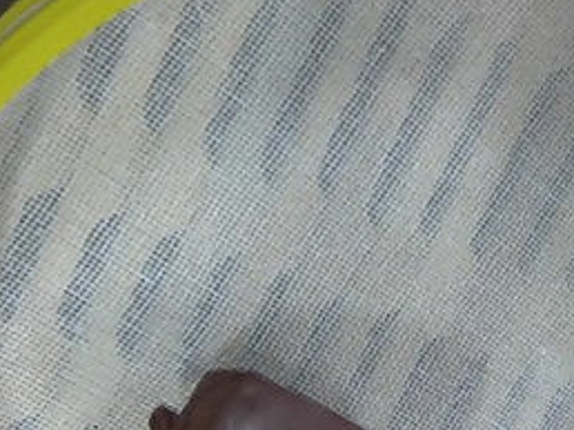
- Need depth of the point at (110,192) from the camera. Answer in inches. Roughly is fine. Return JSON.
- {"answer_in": 10}
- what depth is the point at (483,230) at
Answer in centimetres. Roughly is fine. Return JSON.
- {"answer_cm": 28}
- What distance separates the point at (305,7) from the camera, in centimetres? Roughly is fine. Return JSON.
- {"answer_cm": 25}
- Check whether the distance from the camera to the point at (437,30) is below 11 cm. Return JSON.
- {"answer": false}
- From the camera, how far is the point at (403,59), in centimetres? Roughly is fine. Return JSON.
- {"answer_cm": 26}
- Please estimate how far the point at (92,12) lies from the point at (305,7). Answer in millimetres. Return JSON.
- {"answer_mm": 60}
